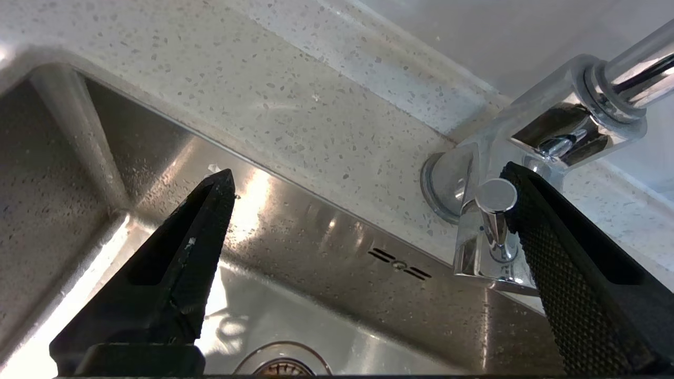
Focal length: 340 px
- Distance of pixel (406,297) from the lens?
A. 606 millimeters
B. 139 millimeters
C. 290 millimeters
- C. 290 millimeters
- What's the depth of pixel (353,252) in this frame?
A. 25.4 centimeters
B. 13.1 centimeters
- A. 25.4 centimeters
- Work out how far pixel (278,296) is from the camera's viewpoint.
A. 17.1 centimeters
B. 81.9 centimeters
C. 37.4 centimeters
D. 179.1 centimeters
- C. 37.4 centimeters
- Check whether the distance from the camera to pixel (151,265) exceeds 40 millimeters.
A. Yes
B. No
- A. Yes
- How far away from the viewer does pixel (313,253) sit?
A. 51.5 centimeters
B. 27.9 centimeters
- B. 27.9 centimeters
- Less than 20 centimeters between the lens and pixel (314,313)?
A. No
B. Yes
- A. No
